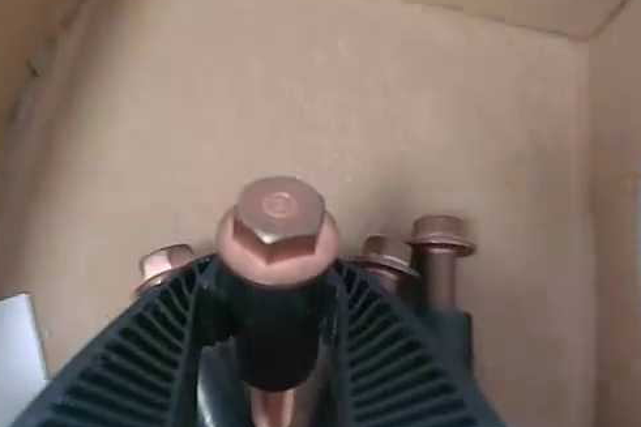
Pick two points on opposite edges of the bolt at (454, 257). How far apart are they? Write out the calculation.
Physical span ≈ 1.6 cm
Edges: (423, 266), (472, 252)
Span in the image = √((472 − 423)² + (266 − 252)²) = 51 px
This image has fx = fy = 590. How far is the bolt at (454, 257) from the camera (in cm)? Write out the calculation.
Depth = focal length × physical span ÷ span in the image = 590 × 1.6 ÷ 51 = 18.5 cm
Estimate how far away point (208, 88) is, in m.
0.20
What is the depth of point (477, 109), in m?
0.21
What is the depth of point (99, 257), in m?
0.17
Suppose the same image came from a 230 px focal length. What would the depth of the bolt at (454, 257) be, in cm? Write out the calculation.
Depth = focal length × physical span ÷ span in the image = 230 × 1.6 ÷ 51 = 7.2 cm
